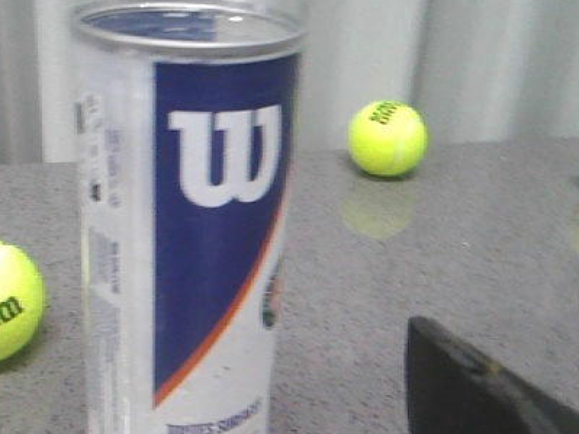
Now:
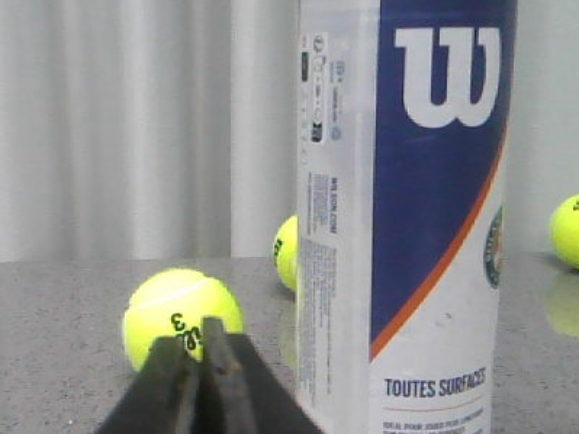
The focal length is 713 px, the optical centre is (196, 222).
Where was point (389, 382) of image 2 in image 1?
[171, 427]
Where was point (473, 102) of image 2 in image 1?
[251, 179]
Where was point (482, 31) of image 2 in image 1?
[261, 111]
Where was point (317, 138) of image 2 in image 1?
[96, 197]
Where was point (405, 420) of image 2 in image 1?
out of view
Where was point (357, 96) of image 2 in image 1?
[134, 171]
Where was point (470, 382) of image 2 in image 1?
[247, 415]
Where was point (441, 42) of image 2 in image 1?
[219, 126]
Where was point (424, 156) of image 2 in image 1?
[203, 233]
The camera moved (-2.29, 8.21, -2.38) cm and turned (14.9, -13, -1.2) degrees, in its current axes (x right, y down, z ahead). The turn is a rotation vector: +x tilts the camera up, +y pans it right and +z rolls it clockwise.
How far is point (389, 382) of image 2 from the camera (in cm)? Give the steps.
In image 1: (171, 427)
Lens distortion: small
Corrected for the turn = (171, 427) rotated by (-14.9, 13, 1.2) degrees = (335, 658)
Shift in y = 658 − 382 = 276 px
Pixels from centre = 658 − 222 = 436 px
Depth = (focal length × move down − pixels from centre × move ahead) / shift = (713 × 8.21 − 436 × (-2.38)) / 276 = (5853.73 − (-1037.68)) / 276 = 6891.41 / 276 = 25.0 cm
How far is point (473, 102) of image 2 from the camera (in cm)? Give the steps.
In image 1: (251, 179)
Lens distortion: small
Corrected for the turn = (251, 179) rotated by (-14.9, 13, 1.2) degrees = (422, 373)
Shift in y = 373 − 102 = 271 px
Pixels from centre = 373 − 222 = 151 px
Depth = (focal length × move down − pixels from centre × move ahead) / shift = (713 × 8.21 − 151 × (-2.38)) / 271 = (5853.73 − (-359.38)) / 271 = 6213.11 / 271 = 22.9 cm
